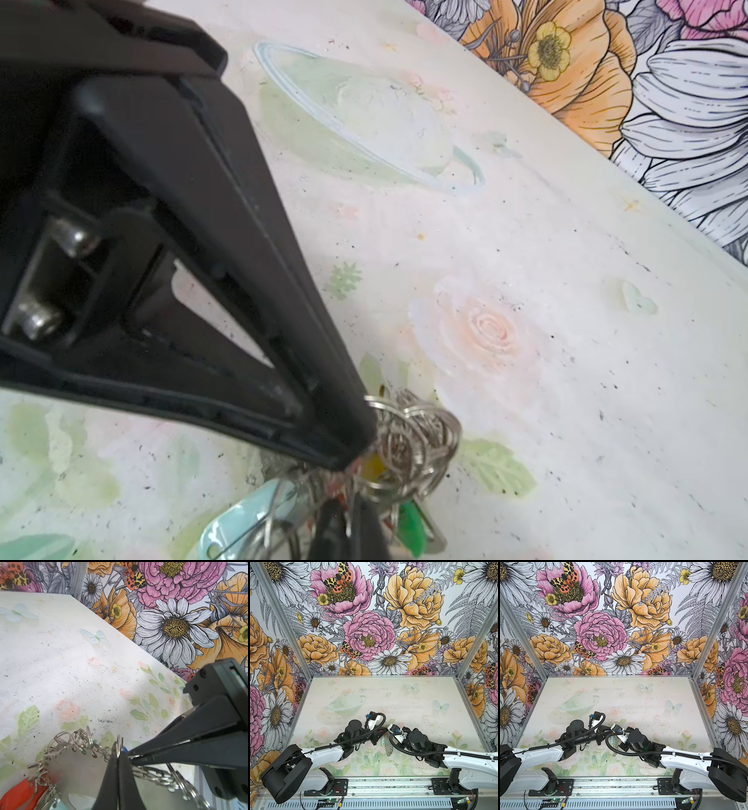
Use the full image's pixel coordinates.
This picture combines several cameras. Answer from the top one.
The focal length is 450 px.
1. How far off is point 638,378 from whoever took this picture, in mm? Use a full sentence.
The distance from the camera to point 638,378 is 345 millimeters.
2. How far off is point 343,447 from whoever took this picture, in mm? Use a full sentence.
The distance from the camera to point 343,447 is 95 millimeters.
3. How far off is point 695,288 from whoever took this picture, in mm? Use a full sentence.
The distance from the camera to point 695,288 is 435 millimeters.
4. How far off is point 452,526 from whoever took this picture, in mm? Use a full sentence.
The distance from the camera to point 452,526 is 240 millimeters.
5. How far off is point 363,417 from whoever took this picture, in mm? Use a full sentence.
The distance from the camera to point 363,417 is 94 millimeters.
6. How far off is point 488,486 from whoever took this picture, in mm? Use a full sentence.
The distance from the camera to point 488,486 is 259 millimeters.
